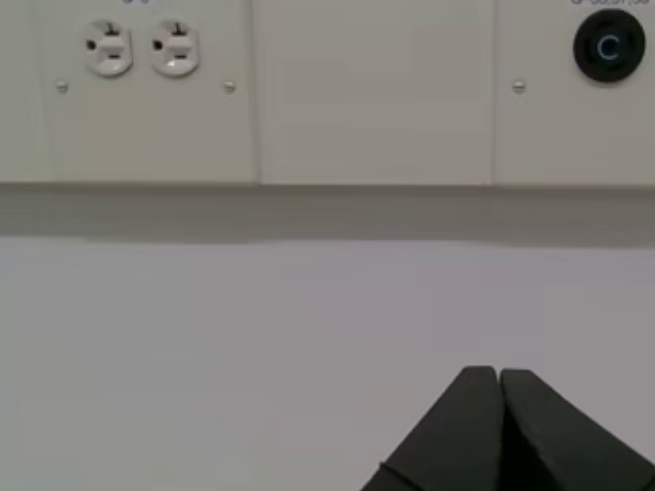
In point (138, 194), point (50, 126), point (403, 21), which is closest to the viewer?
point (403, 21)

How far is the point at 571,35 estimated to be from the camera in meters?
0.431

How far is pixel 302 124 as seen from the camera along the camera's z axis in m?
0.469

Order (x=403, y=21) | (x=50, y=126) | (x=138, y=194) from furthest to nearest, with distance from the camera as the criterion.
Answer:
(x=138, y=194), (x=50, y=126), (x=403, y=21)

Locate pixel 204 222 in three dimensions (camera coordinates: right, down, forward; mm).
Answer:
(-79, -15, 541)

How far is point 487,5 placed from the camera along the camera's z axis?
432mm

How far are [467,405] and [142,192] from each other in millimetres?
470

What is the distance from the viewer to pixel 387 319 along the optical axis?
1.801ft

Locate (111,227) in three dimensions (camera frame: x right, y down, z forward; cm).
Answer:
(-14.0, -1.2, 55.0)

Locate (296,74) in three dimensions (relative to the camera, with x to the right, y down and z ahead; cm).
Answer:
(-1.6, -9.6, 46.0)

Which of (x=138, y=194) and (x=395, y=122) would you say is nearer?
(x=395, y=122)

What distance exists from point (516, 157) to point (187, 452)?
324mm

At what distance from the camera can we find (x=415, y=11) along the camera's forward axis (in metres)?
0.438

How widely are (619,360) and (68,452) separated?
0.403 m

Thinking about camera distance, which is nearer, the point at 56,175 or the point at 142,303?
the point at 56,175

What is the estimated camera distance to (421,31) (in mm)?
441

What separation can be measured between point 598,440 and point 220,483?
0.557 metres

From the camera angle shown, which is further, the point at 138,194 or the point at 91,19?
the point at 138,194

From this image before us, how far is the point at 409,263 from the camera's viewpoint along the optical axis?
0.534 meters

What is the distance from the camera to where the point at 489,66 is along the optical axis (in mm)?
442

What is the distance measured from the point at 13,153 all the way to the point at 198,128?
112 millimetres

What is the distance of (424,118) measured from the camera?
457 millimetres

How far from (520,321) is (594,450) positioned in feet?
1.554
